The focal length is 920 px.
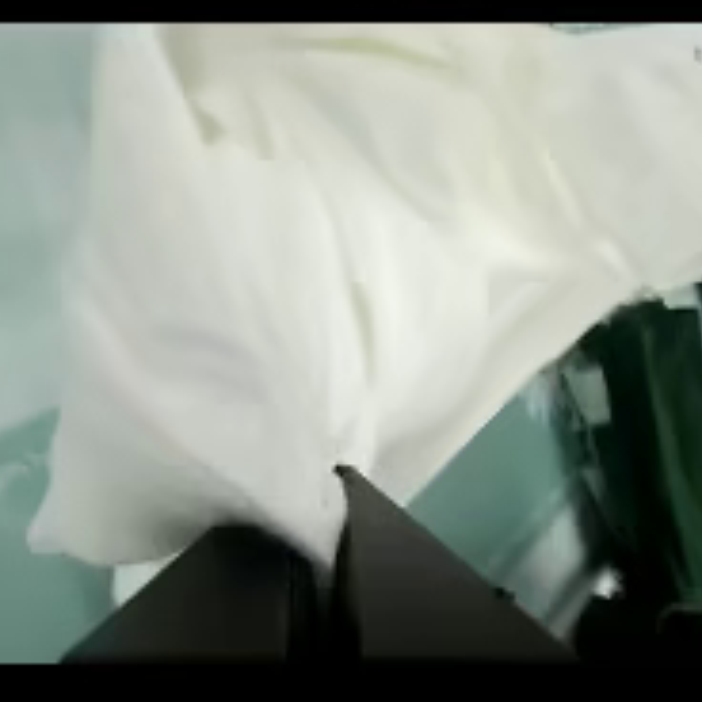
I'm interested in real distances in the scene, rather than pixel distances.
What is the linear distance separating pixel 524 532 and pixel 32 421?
0.435m

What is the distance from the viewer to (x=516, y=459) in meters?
0.739

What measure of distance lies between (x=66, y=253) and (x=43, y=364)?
0.056 m

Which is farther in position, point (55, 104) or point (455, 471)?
point (455, 471)

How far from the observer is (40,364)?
1.419ft

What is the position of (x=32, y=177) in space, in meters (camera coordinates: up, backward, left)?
(0.082, -0.431, 0.150)

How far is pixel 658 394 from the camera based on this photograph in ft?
2.776

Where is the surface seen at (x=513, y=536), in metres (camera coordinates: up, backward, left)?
(-0.146, -0.722, -0.127)

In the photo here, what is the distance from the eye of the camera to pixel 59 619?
432 mm

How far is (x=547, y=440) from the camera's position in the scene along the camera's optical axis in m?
0.777

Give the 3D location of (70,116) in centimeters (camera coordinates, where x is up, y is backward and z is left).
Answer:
(11.5, -44.7, 13.7)

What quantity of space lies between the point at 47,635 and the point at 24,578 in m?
0.030

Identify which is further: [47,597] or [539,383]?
[539,383]

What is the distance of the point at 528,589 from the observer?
725 millimetres

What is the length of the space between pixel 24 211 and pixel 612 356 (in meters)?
0.573

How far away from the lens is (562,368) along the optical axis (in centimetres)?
80.3

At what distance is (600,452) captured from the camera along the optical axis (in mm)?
828

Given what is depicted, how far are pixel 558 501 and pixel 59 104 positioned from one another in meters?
0.524

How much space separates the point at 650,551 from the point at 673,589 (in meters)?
0.037

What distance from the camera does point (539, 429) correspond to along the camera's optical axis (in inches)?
30.30
